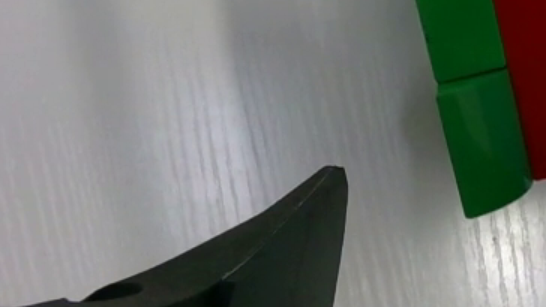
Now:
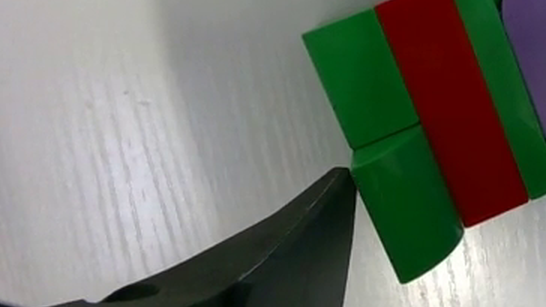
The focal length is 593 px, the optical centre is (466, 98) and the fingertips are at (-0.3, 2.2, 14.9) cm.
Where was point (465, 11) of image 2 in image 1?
out of view
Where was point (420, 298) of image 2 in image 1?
[492, 243]
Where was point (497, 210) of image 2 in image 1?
out of view
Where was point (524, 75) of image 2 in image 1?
out of view
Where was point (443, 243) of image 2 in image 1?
[511, 187]
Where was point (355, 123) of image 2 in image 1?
[444, 58]
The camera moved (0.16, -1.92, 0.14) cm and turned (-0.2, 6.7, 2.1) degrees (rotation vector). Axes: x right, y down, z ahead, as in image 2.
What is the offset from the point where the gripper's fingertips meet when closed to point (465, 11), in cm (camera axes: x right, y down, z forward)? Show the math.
In image 1: out of view, so can't triangulate
Depth ≈ 14.7 cm
Right of the camera = (x - centre x) × depth / focal length = (465 - 466) × 14.7 / 593 = 0.0 cm
Down from the camera = (y - centre y) × depth / focal length = (11 - 98) × 14.7 / 593 = -2.2 cm
From the fingertips = (right, down, depth) - fingertips = (0.0, -2.2, 14.7) - (-0.3, 2.2, 14.9) = (0.3, -4.4, -0.2) cm
Between the fingers? no
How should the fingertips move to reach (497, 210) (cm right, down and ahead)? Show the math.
In image 1: out of view, so can't triangulate
Depth ≈ 15.7 cm
Right of the camera = (x - centre x) × depth / focal length = (497 - 466) × 15.7 / 593 = 0.8 cm
Down from the camera = (y - centre y) × depth / focal length = (210 - 98) × 15.7 / 593 = 3.0 cm
From the fingertips = (right, down, depth) - fingertips = (0.8, 3.0, 15.7) - (-0.3, 2.2, 14.9) = (1.1, 0.8, 0.8) cm
Between the fingers? maybe
